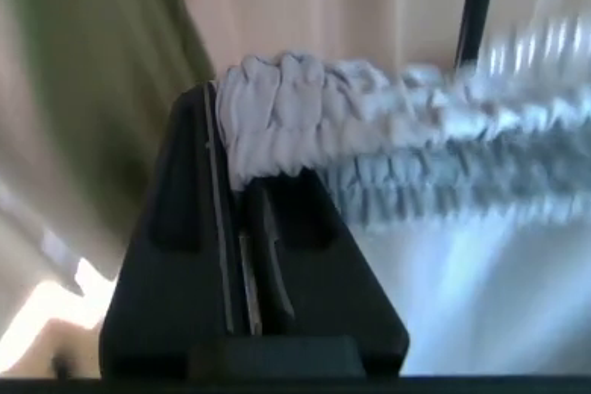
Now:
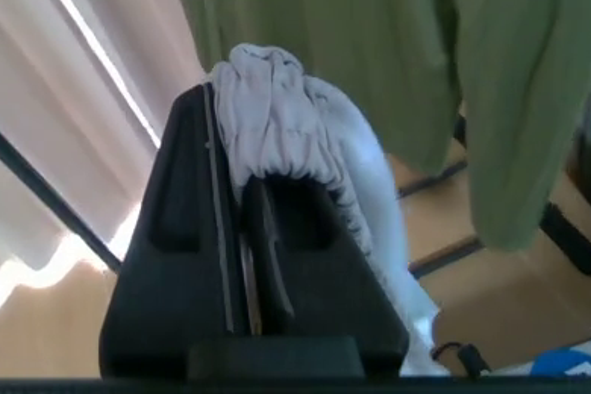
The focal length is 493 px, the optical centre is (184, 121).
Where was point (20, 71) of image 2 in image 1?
out of view
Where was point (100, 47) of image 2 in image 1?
out of view
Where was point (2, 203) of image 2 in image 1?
out of view
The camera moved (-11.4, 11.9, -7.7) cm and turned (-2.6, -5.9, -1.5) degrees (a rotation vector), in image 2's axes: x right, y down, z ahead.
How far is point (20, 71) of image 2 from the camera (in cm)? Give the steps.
In image 1: out of view, so can't triangulate
Estimated depth: about 77.1 cm
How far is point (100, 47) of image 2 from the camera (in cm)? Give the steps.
In image 1: out of view, so can't triangulate
Estimated depth: about 77.0 cm
